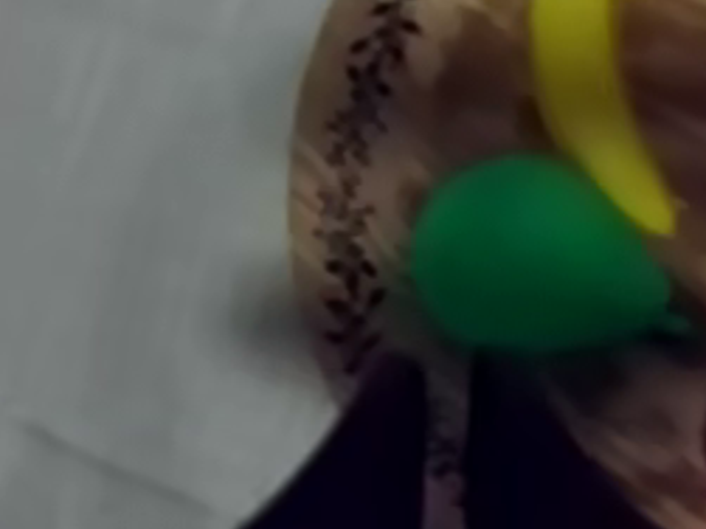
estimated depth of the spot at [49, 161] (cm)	43.1
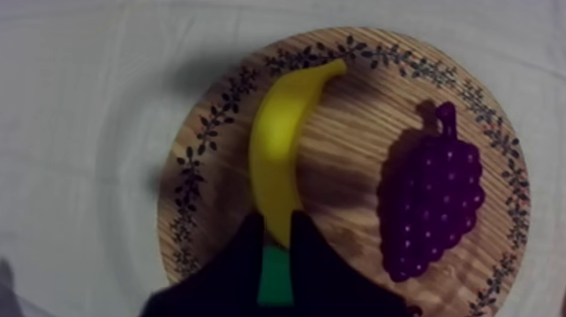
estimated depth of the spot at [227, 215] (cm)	26.3
